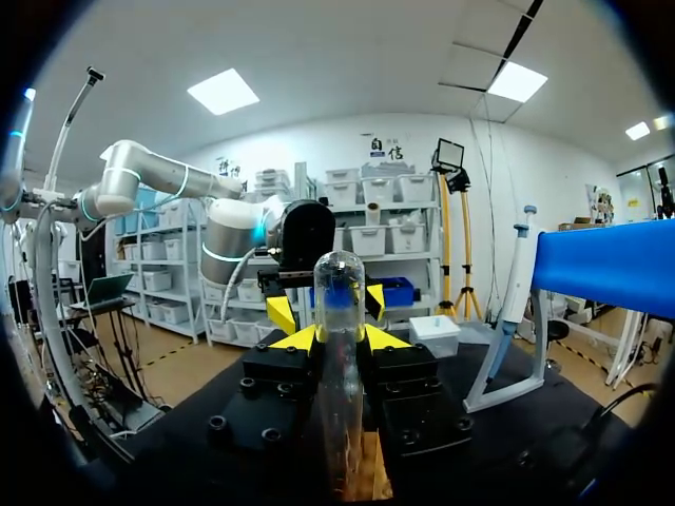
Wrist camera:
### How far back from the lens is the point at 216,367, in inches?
61.3

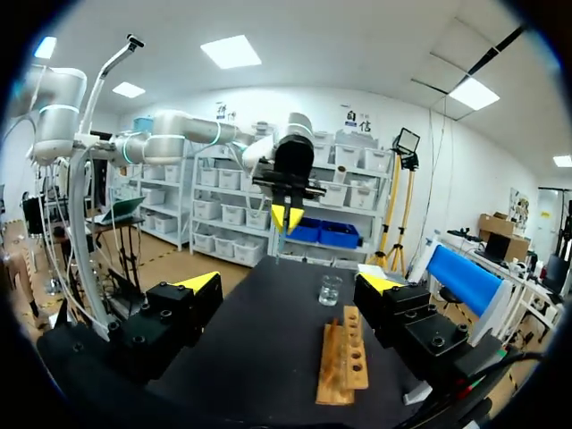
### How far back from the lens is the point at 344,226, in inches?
90.4

